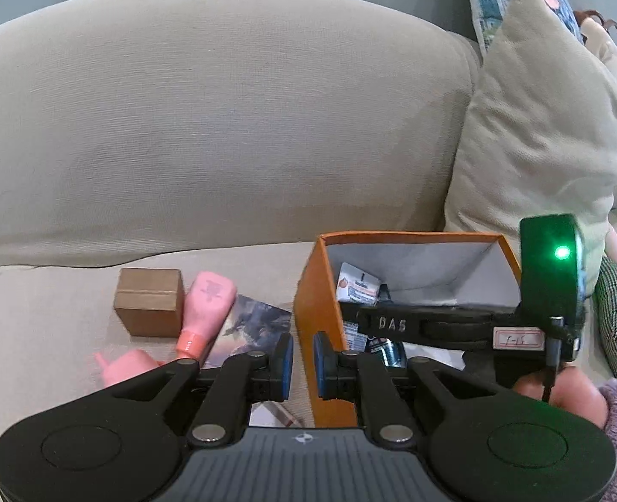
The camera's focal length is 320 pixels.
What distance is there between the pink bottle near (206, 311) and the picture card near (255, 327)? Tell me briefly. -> Roughly 44 millimetres.
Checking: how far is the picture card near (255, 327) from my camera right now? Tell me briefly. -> It's roughly 268 millimetres from the lens.
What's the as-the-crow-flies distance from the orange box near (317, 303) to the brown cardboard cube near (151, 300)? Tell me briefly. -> About 132 millimetres apart.
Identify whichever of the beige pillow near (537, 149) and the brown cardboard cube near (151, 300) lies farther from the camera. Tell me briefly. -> Farther: the beige pillow
